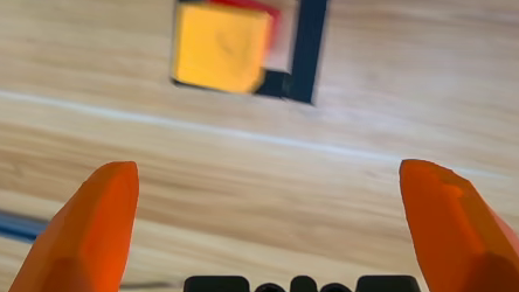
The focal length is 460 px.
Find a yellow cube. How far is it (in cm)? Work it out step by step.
Position in the image: (221, 39)
Opposite edges: (176, 41), (265, 54)
Apparent size = √((265 − 176)² + (54 − 41)²) = 90 px
Physical size ≈ 4.6 cm
Distance = focal length × physical size ÷ apparent size = 460 × 4.6 ÷ 90 = 23.5 cm
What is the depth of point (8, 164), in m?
0.389
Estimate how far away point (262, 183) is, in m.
0.343
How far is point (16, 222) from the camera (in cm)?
39.8
